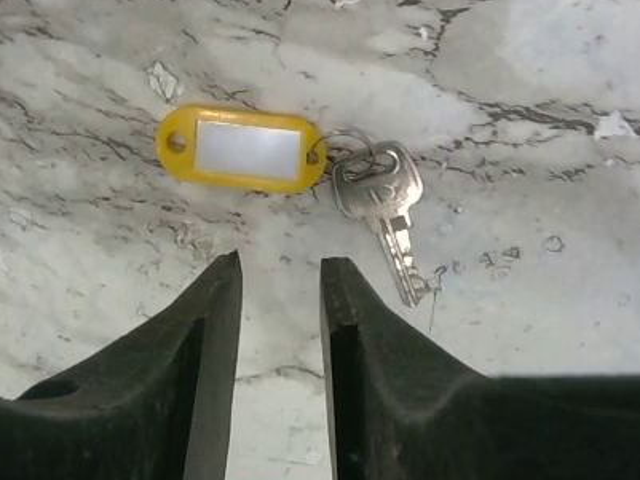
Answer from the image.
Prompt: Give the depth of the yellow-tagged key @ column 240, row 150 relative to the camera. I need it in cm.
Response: I'd estimate 17.8 centimeters.

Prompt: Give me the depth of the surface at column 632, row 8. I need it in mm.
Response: It's 152 millimeters away.

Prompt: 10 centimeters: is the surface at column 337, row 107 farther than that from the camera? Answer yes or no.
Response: yes

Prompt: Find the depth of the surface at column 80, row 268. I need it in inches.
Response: 8.0 inches.

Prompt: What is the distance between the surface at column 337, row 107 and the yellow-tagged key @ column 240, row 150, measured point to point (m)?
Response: Looks like 0.031 meters.

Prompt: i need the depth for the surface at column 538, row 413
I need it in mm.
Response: About 34 millimeters.

